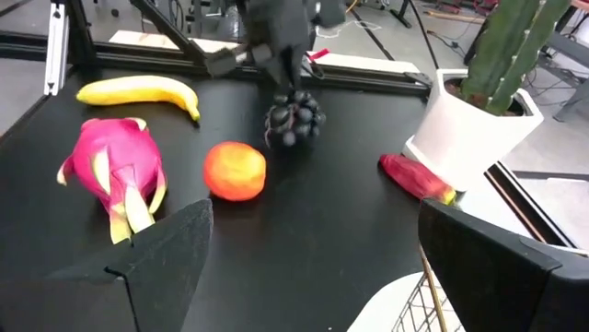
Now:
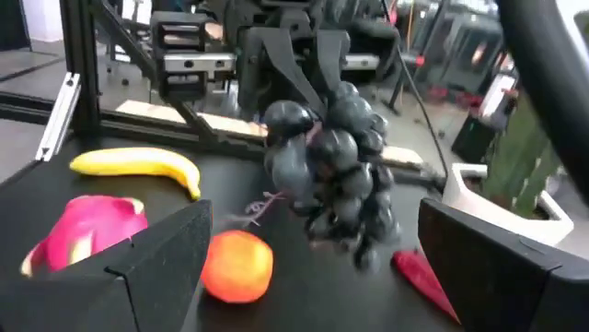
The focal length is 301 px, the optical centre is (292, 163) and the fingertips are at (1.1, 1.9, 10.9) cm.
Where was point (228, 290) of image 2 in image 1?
[229, 190]
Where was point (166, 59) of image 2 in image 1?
out of view
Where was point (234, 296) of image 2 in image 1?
[234, 195]
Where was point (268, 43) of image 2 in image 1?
out of view
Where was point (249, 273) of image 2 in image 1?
[245, 175]
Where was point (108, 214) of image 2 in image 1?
[117, 134]
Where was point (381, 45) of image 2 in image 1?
out of view
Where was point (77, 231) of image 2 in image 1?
[95, 148]
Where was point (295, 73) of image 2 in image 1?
out of view
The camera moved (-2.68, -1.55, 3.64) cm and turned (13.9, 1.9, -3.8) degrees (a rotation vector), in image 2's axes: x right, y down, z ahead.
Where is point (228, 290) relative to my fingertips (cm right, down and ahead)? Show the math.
Match in image 1: (229, 190)
Lens distortion: small
Without the rotation = (229, 190) rotated by (-13.9, -1.9, 3.8) degrees = (211, 262)
Parallax in y = 262 - 290 = -28 px
Pixels from centre = 262 - 163 = 99 px
Depth = (focal length * move down - pixels from centre * move ahead) / parallax = (301 * (-1.55) - 99 * 3.64) / (-28) = (-466.55 - 360.36) / (-28) = -826.91 / (-28) = 29.5 cm
Right of the camera = (x - centre x) * depth / focal length = (228 - 292) * 29.5 / 301 = -6.3 cm
Down from the camera = (y - centre y) * depth / focal length = (290 - 163) * 29.5 / 301 = 12.4 cm
Offset = (right, down, depth) - fingertips = (-6.3, 12.4, 29.5) - (1.1, 1.9, 10.9) = (-7.4, 10.5, 18.6) cm
If I closed now, would that point be between the fingertips? no
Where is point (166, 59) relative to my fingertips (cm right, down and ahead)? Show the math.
Match in image 1: out of view, so can't triangulate
Estimated depth: about 18.1 cm
Right of the camera = (x - centre x) * depth / focal length = (166 - 292) * 18.1 / 301 = -7.6 cm
Down from the camera = (y - centre y) * depth / focal length = (59 - 163) * 18.1 / 301 = -6.3 cm
Offset = (right, down, depth) - fingertips = (-7.6, -6.3, 18.1) - (1.1, 1.9, 10.9) = (-8.7, -8.2, 7.2) cm
If I closed now, would that point be between the fingertips? no
